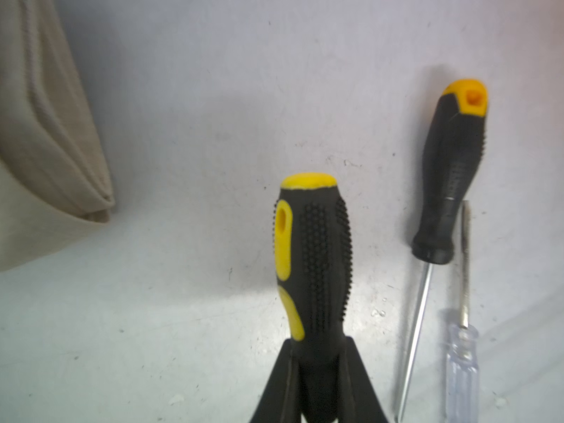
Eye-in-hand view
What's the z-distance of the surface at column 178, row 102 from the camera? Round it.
0.12 metres or so.
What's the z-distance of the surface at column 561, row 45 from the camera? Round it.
0.11 metres or so.
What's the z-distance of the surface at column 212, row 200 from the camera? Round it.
0.13 metres or so.
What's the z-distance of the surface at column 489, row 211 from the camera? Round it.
0.12 metres or so.
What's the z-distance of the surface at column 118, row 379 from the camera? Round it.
0.14 metres or so.
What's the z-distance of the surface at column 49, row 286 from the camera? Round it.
0.14 metres or so.
